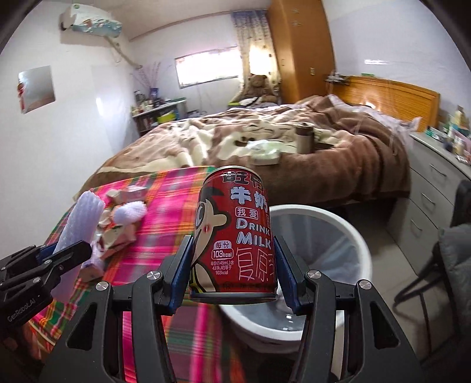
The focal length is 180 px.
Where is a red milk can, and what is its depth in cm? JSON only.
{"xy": [235, 233], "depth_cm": 9.0}
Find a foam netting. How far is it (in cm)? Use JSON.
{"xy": [84, 218], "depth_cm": 12.1}
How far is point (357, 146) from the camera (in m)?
0.601
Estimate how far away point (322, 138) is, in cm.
78.5
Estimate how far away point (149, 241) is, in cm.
31.0
